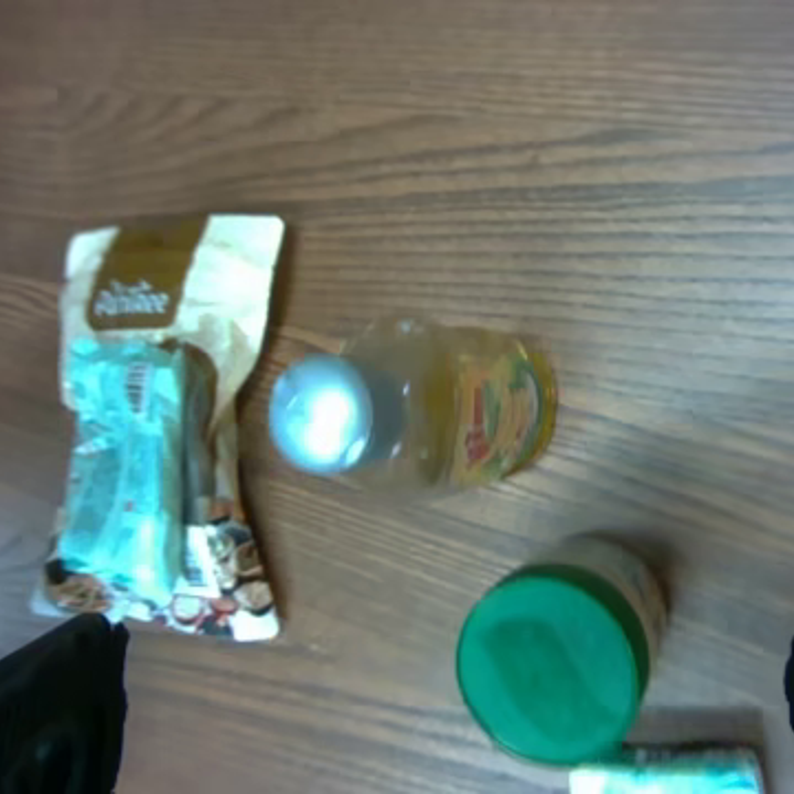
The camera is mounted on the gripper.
Input: Lateral alignment with the green-capped jar: which direction should the gripper move?
Output: right
Input: Pick the green-capped jar as your reference: is the bottle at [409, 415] to the left or to the right in the frame?
Output: left
Input: fingertips past the bottle after moving the gripper 4.7 centimeters forward?
Output: no
Input: To place the bottle at the green-capped jar, would a person move it down or up in the picture?
Output: down
